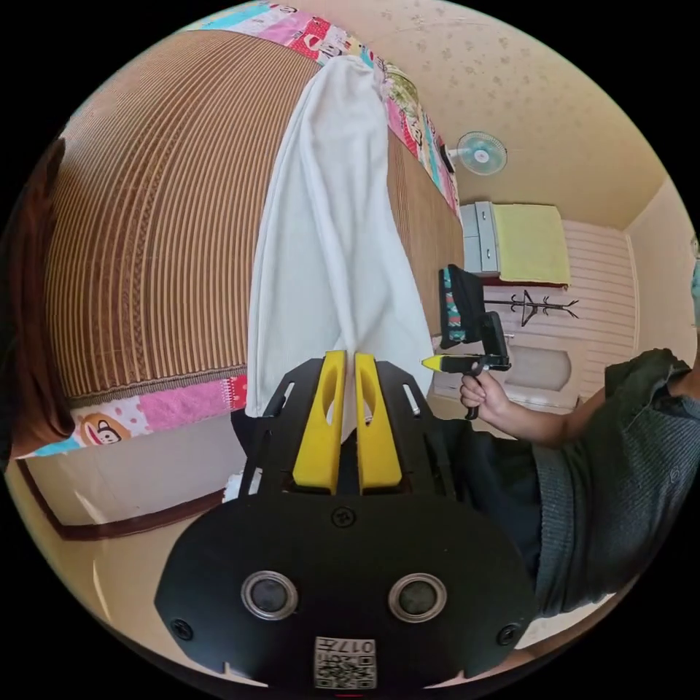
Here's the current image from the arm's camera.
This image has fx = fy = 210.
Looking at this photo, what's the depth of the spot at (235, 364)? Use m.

Around 0.307 m

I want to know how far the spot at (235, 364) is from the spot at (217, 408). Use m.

Around 0.088 m

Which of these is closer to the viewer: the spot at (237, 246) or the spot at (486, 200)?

The spot at (237, 246)

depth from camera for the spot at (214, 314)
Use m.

Around 0.263 m

